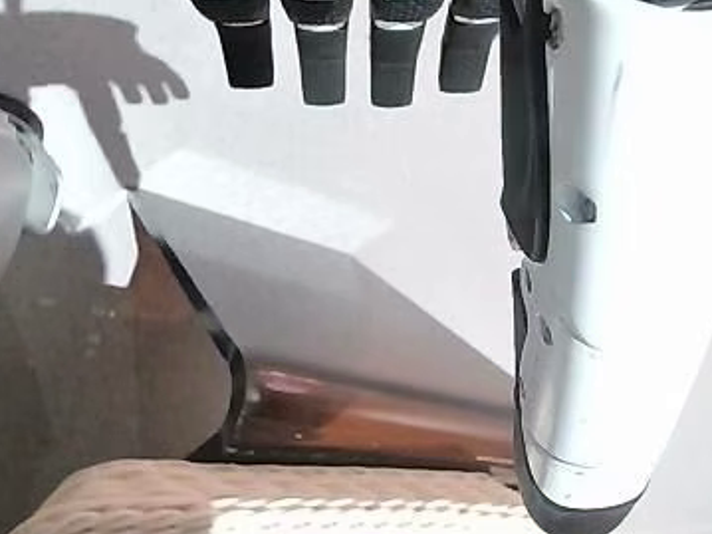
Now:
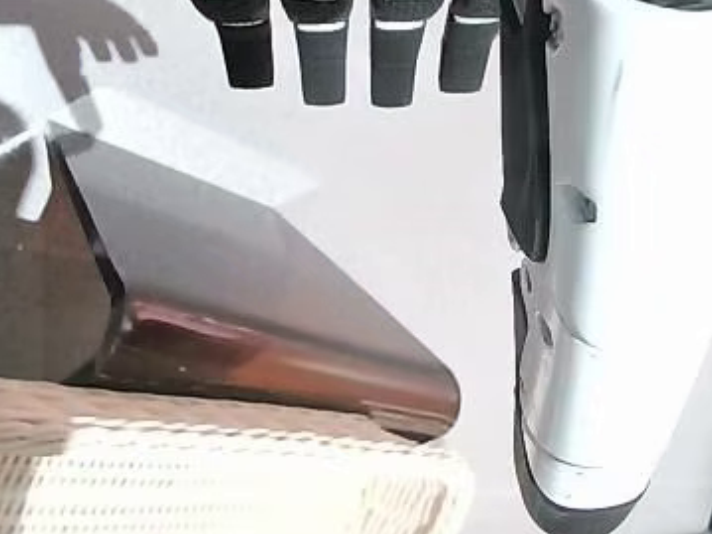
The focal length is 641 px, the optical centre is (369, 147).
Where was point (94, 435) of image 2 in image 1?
[240, 518]
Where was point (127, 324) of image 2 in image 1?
[254, 395]
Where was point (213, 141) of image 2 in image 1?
[288, 194]
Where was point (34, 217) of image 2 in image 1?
[123, 282]
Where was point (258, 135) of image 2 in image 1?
[331, 184]
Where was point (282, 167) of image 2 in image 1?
[356, 213]
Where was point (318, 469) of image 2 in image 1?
out of view
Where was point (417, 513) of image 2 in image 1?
out of view
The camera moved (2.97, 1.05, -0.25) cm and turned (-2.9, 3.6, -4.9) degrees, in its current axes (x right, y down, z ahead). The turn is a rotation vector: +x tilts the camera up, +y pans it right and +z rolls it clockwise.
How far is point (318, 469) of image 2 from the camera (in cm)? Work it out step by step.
In image 1: out of view, so can't triangulate
Depth by eye ≈ 31.5 cm
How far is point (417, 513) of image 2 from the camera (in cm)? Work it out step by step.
In image 1: out of view, so can't triangulate
Depth by eye ≈ 38.3 cm
